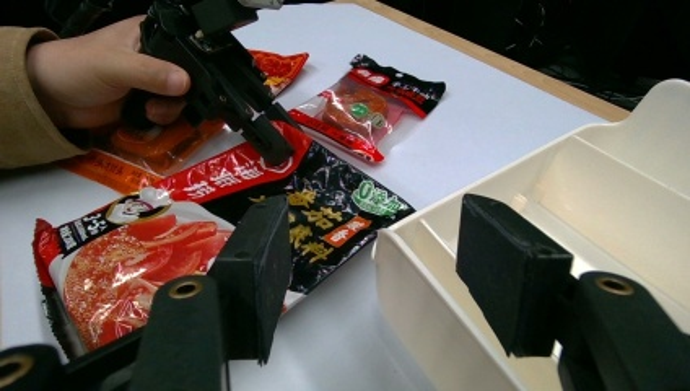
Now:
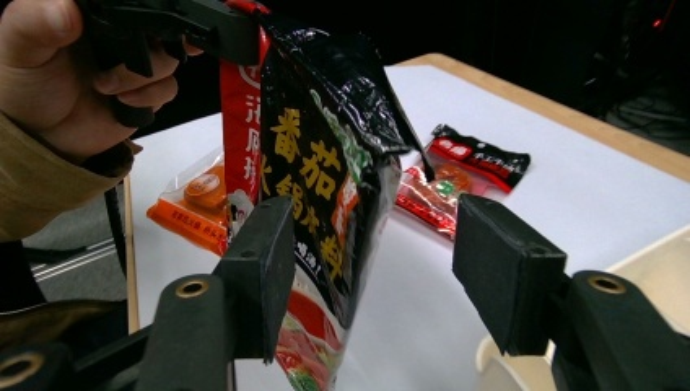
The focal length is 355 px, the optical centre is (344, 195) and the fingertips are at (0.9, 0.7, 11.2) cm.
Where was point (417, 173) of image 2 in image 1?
[330, 96]
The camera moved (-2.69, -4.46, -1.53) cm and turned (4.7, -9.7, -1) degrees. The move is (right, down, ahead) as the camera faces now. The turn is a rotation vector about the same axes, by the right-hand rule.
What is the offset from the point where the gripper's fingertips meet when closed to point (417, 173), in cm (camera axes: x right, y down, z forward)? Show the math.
In image 1: (330, 96)
Lens distortion: small
Without the rotation = (330, 96) rotated by (-4.7, 9.7, 1) degrees = (392, 126)
Parallax in y = 126 − 173 = -47 px
Pixels from centre = 126 − 195 = -69 px
Depth = (focal length × move down − pixels from centre × move ahead) / parallax = (355 × (-4.46) − (-69) × (-1.53)) / (-47) = (-1583.3 − 105.57) / (-47) = -1688.87 / (-47) = 35.9 cm
Right of the camera = (x − centre x) × depth / focal length = (417 − 344) × 35.9 / 355 = 7.4 cm
Down from the camera = (y − centre y) × depth / focal length = (173 − 195) × 35.9 / 355 = -2.2 cm
From the fingertips = (right, down, depth) − fingertips = (7.4, -2.2, 35.9) − (0.9, 0.7, 11.2) = (6.5, -2.9, 24.7) cm
Would the fingertips close on that exact spot? no
